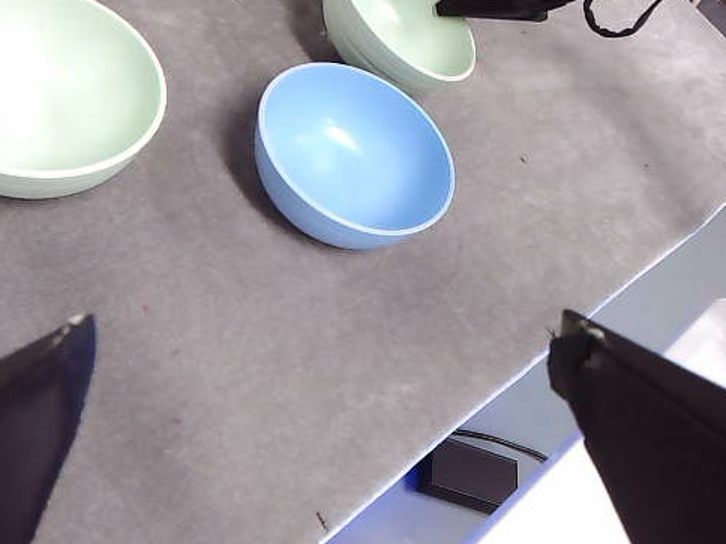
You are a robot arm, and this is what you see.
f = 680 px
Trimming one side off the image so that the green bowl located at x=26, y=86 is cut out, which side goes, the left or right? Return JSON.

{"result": "left"}

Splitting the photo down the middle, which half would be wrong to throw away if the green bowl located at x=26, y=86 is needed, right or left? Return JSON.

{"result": "left"}

